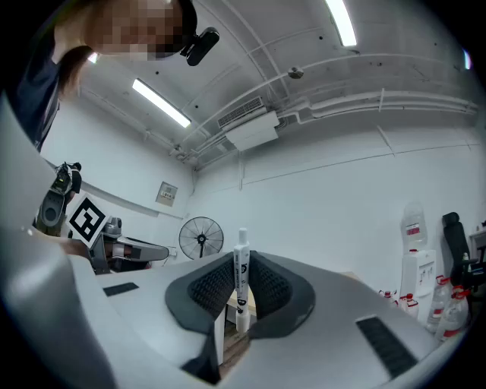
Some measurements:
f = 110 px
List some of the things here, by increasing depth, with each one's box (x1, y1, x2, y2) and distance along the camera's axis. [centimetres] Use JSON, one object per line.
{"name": "white air conditioner", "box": [218, 96, 279, 150], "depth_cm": 169.3}
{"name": "black electric fan", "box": [179, 217, 224, 260], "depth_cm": 177.4}

